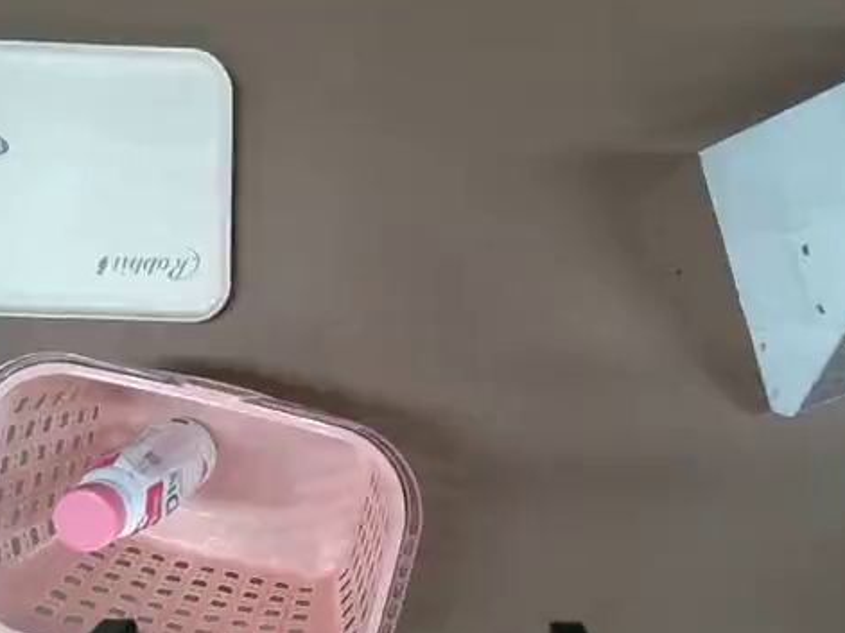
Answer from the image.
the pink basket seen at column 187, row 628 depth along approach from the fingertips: 13 in
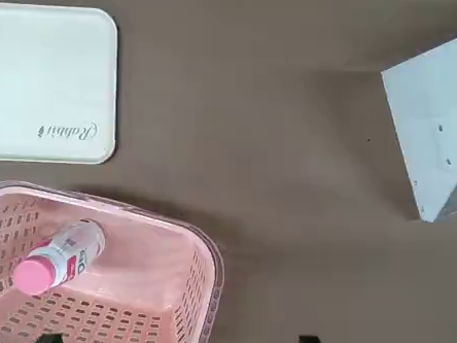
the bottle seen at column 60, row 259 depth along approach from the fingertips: 11 in
